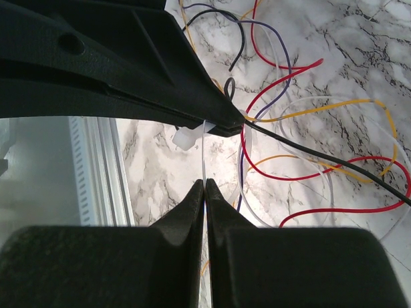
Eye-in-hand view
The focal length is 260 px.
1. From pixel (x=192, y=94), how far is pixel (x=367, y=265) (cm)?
10.0 cm
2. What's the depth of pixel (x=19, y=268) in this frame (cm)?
3.1 cm
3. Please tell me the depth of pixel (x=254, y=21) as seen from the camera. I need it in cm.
25.3 cm
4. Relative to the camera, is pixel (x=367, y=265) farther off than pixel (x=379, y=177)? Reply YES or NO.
NO
